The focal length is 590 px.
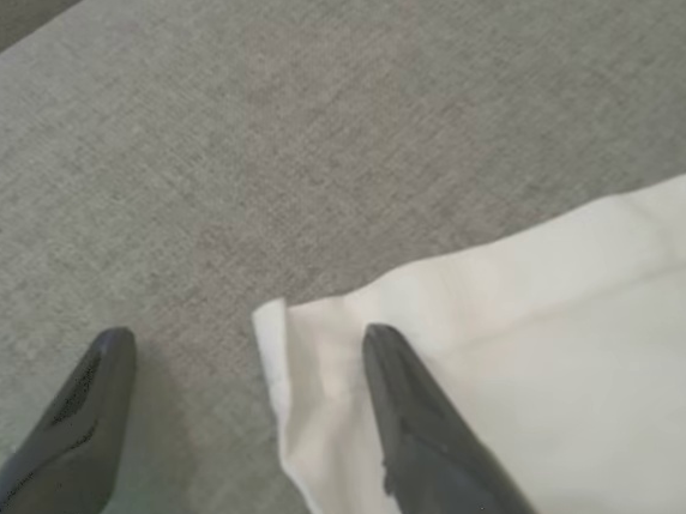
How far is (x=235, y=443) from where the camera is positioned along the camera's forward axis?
10.2cm

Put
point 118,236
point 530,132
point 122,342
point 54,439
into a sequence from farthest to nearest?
point 530,132
point 118,236
point 122,342
point 54,439

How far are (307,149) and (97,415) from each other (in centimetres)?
7.4

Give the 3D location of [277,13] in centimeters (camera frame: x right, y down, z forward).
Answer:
(-1.6, -5.9, 14.6)

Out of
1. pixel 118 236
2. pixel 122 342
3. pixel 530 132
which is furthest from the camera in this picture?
pixel 530 132

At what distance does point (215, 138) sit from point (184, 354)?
4.9 cm

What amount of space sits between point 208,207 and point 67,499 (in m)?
0.07

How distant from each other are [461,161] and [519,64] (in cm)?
3.0

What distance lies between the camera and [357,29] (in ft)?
0.47

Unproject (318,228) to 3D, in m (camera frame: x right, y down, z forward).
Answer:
(-0.005, -0.006, 0.121)

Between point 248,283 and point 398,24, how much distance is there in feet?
0.24

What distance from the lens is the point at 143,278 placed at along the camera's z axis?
0.367 feet

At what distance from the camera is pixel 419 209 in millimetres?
126

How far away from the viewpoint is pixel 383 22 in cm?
14.6

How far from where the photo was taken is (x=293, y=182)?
0.411ft

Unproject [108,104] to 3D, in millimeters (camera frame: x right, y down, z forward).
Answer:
(-54, -35, 131)

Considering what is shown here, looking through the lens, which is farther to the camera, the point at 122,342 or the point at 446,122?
the point at 446,122

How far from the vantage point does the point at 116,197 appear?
0.392ft

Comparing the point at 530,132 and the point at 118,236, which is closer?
the point at 118,236

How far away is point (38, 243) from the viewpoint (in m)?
0.11

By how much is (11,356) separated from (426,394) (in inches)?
2.98

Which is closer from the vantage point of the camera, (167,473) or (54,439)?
(54,439)

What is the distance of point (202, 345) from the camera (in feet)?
0.35
